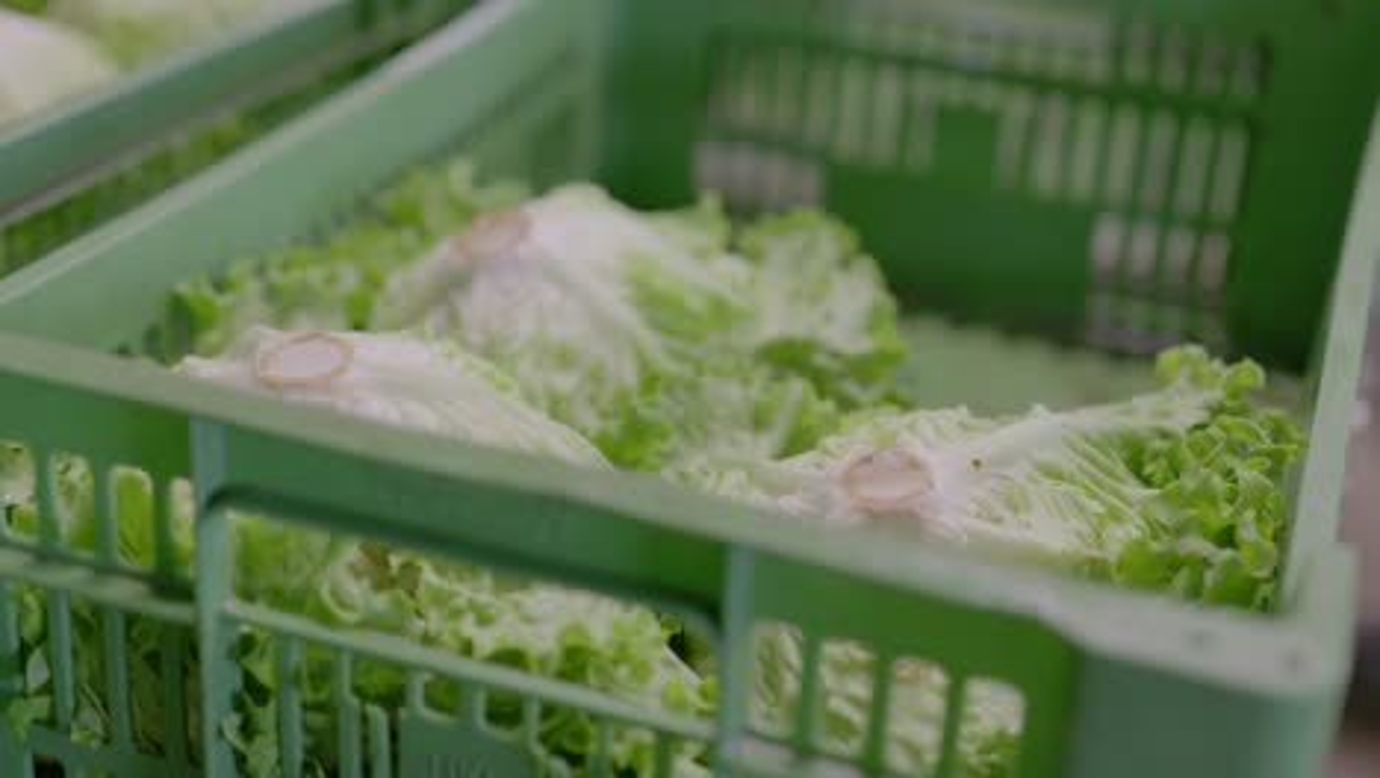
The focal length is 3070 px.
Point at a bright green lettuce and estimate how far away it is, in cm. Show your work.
Position in the image: (1065, 484)
Edges: (670, 472), (1278, 484)
Size in the image = sqrt((1278 - 670)^2 + (484 - 472)^2) = 608 px
Actual size: about 25.0 cm
Depth = focal length * actual size / size in the image = 3070 * 25.0 / 608 = 126.2 cm
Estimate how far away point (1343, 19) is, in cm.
163.0
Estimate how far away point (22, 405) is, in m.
1.122
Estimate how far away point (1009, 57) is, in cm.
168.5
